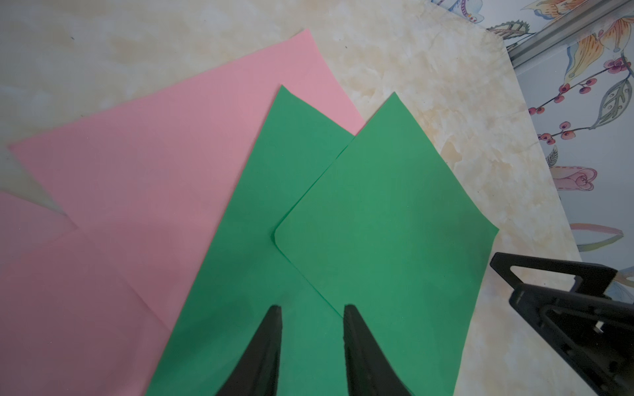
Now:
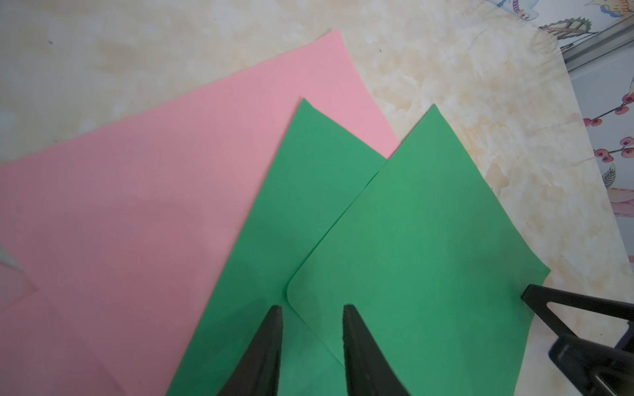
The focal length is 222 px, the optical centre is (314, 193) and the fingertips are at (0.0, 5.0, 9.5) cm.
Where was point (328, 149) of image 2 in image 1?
[304, 127]
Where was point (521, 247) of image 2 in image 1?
[474, 212]
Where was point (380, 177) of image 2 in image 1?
[349, 150]
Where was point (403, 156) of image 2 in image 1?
[368, 134]
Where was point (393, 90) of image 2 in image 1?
[358, 80]
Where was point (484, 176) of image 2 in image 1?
[439, 152]
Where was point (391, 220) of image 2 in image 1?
[360, 185]
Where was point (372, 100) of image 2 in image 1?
[341, 89]
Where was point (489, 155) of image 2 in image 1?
[443, 135]
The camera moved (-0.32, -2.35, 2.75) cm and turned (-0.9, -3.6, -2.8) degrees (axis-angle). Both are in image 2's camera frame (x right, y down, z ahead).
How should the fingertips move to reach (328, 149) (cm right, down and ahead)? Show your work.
Match in image 1: (304, 127)
Lens distortion: small
With the camera's turn undone = (304, 127) rotated by (0.9, 3.6, 2.8) degrees = (321, 123)
Parallax in y = 123 - 149 = -26 px
Pixels from centre = 123 - 193 = -70 px
Depth = (focal length * move down - pixels from centre * move ahead) / parallax = (222 * (-2.35) - (-70) * 2.75) / (-26) = (-521.7 - (-192.5)) / (-26) = -329.2 / (-26) = 12.7 cm
Right of the camera ~ 0.8 cm
Down from the camera ~ -2.3 cm
Offset = (right, down, depth) - fingertips = (0.8, -2.3, 12.7) - (0.0, 5.0, 9.5) = (0.8, -7.3, 3.2) cm
If I closed now, would that point be between the fingertips? no
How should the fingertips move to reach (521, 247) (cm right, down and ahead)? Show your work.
Match in image 1: (474, 212)
Lens distortion: small
With the camera's turn undone = (474, 212) rotated by (0.9, 3.6, 2.8) degrees = (495, 218)
Parallax in y = 218 - 247 = -29 px
Pixels from centre = 218 - 193 = 25 px
Depth = (focal length * move down - pixels from centre * move ahead) / parallax = (222 * (-2.35) - 25 * 2.75) / (-29) = (-521.7 - 68.75) / (-29) = -590.45 / (-29) = 20.4 cm
Right of the camera ~ 19.1 cm
Down from the camera ~ 4.7 cm
Offset = (right, down, depth) - fingertips = (19.1, 4.7, 20.4) - (0.0, 5.0, 9.5) = (19.1, -0.3, 10.9) cm
If I closed now, would that point be between the fingertips? no
